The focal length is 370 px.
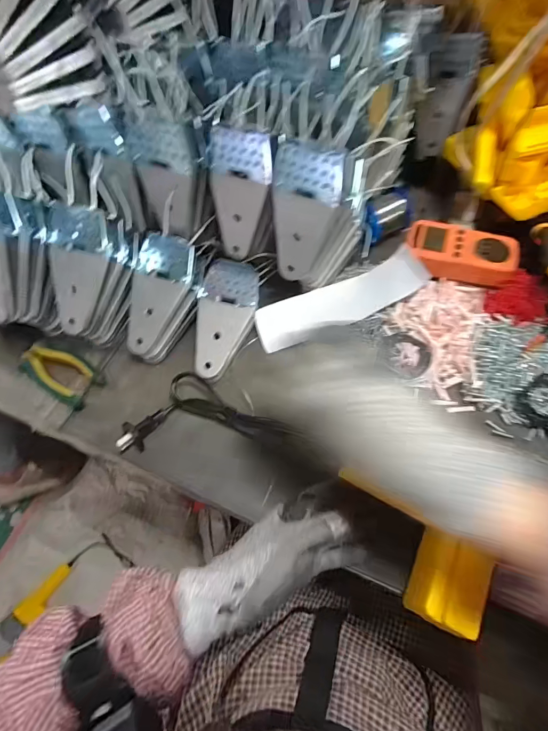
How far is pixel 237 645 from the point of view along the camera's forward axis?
44.0 centimetres

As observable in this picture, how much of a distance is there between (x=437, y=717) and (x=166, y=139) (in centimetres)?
68.8

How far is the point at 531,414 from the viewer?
16.06 inches

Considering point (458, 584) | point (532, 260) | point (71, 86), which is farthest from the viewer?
point (532, 260)

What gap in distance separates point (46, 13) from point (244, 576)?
0.51 m

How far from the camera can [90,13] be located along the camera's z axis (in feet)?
1.17

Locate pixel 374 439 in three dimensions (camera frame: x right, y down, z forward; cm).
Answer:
(6.3, 4.6, 23.0)

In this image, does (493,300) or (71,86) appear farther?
(493,300)

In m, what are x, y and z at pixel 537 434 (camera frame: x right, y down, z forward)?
(0.288, 0.076, 0.403)

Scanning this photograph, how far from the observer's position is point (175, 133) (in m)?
0.35

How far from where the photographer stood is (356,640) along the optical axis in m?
0.47

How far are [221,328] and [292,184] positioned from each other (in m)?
0.17

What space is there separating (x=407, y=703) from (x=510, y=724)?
2.425 ft

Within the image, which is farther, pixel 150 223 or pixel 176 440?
pixel 150 223

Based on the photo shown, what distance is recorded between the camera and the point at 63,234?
0.40 m

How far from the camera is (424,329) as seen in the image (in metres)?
0.45

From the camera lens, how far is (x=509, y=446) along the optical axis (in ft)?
1.32

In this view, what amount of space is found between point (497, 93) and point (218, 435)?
49.6 centimetres

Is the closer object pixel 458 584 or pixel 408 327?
pixel 458 584

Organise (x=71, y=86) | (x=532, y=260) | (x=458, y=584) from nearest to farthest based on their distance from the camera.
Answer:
(x=458, y=584) → (x=71, y=86) → (x=532, y=260)

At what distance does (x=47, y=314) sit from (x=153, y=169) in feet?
0.71

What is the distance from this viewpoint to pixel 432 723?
16.60 inches

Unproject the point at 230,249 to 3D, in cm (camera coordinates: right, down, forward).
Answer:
(-5.2, -13.8, 44.2)
